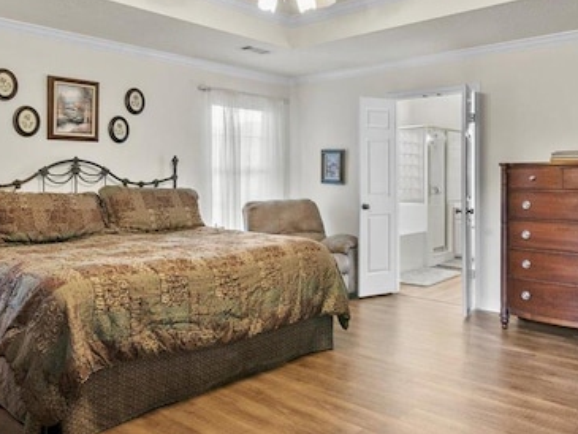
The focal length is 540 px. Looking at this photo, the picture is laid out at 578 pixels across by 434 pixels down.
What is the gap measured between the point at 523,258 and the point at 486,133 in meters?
1.33

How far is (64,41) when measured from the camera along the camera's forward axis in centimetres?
475

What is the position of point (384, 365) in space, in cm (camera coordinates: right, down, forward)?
(65, 100, 367)

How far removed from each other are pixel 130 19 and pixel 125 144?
1.32m

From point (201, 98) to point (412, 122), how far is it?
3.50 metres

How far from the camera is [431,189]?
25.6 feet

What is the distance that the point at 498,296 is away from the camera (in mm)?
4932

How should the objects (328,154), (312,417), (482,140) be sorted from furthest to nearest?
(328,154), (482,140), (312,417)

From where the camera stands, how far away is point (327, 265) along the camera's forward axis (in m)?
3.92

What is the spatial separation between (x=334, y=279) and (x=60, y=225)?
2024mm

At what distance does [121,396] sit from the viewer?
290 cm

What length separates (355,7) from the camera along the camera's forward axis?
4.57 meters

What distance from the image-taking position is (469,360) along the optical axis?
3.71 meters

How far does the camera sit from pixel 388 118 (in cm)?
579

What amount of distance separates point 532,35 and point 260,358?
11.5 feet

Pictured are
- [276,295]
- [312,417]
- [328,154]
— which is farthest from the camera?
[328,154]

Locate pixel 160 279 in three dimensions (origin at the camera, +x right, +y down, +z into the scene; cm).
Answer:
(-68, 33, 300)

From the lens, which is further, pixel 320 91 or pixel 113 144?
pixel 320 91

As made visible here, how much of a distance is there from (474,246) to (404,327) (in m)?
1.15

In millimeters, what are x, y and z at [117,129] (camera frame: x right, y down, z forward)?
(-1584, -829, 5168)

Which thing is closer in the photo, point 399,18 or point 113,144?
point 399,18

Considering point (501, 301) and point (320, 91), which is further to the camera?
point (320, 91)

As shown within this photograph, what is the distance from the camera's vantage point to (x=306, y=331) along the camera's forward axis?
3.88 meters
